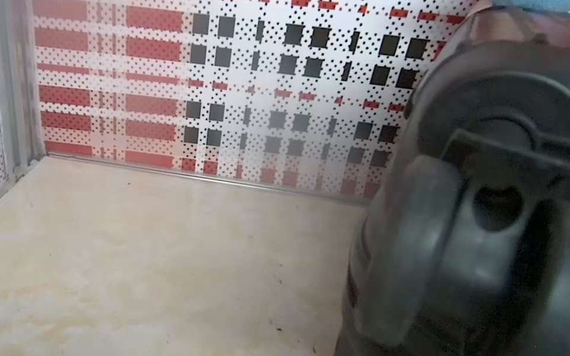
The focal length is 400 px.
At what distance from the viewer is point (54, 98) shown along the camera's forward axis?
1.501 ft

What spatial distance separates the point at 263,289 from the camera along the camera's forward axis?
0.346 metres

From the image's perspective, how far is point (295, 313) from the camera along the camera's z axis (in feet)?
1.089

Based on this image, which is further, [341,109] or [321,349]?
[341,109]

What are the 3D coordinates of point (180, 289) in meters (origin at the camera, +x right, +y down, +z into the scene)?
(-0.087, 0.087, 0.321)

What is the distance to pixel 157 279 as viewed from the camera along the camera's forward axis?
32.5 centimetres

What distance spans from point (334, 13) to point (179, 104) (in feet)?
0.672

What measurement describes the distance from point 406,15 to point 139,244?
37.0 centimetres

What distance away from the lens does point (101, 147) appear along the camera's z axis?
49.5 cm

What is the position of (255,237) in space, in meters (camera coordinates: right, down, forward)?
(-0.034, 0.056, 0.413)

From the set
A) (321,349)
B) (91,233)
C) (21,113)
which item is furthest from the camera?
(21,113)

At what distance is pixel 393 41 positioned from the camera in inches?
19.20

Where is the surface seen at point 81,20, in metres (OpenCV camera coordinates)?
(-0.245, -0.180, 0.431)

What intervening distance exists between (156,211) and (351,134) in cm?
25.8

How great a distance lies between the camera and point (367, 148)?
0.536 metres

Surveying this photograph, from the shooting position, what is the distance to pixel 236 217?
1.444ft

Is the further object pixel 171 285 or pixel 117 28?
pixel 117 28

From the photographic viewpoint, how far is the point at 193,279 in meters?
0.336

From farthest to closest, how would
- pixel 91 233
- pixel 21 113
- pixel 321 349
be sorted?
pixel 21 113 → pixel 91 233 → pixel 321 349

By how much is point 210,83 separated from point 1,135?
26.4 cm

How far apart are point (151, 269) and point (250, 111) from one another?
0.240 meters

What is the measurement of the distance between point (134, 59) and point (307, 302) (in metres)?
0.328
